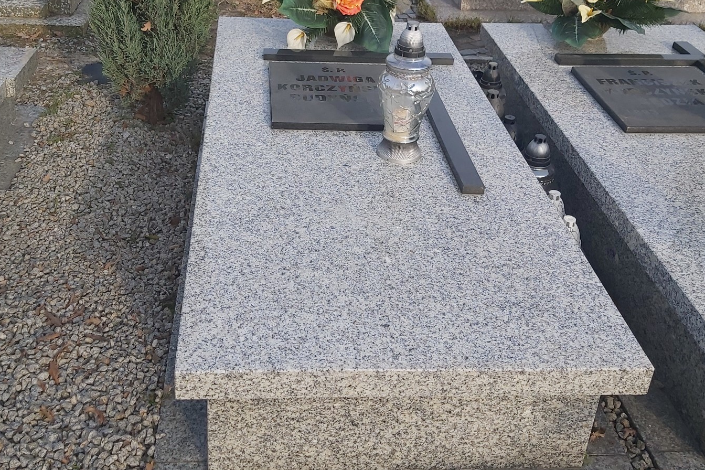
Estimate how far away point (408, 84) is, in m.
2.06
